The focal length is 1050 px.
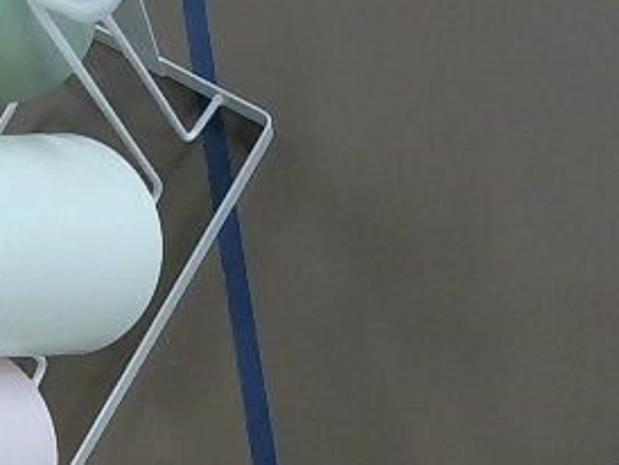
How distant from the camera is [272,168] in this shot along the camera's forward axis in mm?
457

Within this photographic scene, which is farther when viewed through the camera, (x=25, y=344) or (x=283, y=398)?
(x=283, y=398)

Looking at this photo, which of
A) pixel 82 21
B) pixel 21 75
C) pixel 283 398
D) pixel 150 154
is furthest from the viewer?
pixel 150 154

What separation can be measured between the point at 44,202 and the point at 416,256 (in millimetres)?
187

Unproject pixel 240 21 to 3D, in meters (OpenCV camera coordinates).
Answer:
(-0.031, -0.093, 0.477)

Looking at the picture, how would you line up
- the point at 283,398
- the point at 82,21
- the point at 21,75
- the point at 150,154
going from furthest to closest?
the point at 150,154
the point at 283,398
the point at 21,75
the point at 82,21

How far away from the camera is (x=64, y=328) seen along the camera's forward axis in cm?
31.7

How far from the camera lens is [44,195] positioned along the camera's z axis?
0.305m

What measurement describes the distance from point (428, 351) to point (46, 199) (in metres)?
0.188

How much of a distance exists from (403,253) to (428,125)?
59mm

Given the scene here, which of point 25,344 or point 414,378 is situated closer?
point 25,344

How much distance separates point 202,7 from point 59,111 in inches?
3.08

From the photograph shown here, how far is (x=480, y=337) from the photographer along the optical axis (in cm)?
43.4

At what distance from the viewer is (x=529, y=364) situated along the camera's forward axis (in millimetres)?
430

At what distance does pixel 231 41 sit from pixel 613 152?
6.79 inches

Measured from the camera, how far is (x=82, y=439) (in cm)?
42.3

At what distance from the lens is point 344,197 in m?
0.452

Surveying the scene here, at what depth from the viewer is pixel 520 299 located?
0.438 meters

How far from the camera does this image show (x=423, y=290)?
0.440 m

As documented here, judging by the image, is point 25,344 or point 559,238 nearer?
point 25,344

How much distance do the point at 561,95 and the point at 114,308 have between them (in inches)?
9.08

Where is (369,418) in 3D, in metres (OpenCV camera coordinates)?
(0.024, 0.076, 0.425)

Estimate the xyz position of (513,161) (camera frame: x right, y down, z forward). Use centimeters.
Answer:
(8.7, -3.0, 45.5)
